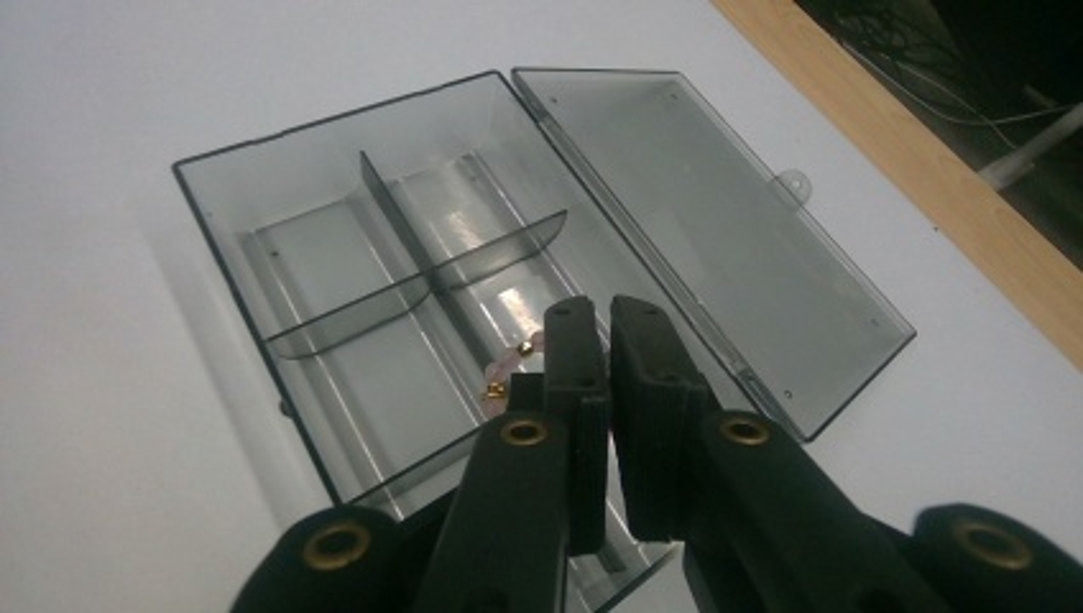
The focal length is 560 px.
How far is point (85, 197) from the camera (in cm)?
21.4
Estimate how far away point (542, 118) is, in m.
0.218
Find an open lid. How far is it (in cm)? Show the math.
Position in the image: (716, 231)
Edges: (611, 70), (856, 394)
Apparent span = √((856 − 611)² + (394 − 70)²) = 406 px
Actual span ≈ 20.1 cm
Depth = focal length × actual span / apparent span = 560 × 20.1 / 406 = 27.7 cm
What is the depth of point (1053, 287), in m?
0.311
